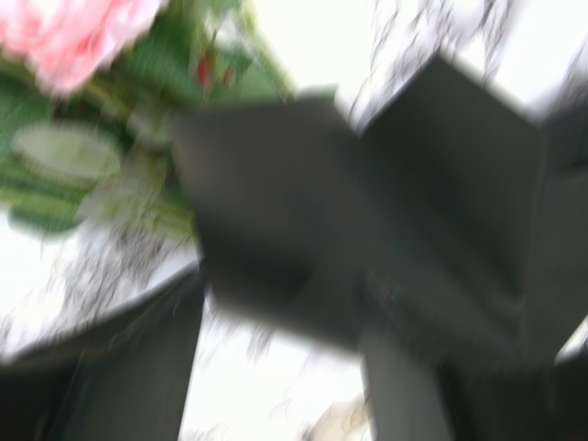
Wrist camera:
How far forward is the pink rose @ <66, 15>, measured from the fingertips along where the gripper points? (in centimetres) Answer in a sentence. I'd say 4.7 cm.
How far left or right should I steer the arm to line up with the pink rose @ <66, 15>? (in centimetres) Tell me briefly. For the pink rose @ <66, 15>: 6.4 cm to the left.
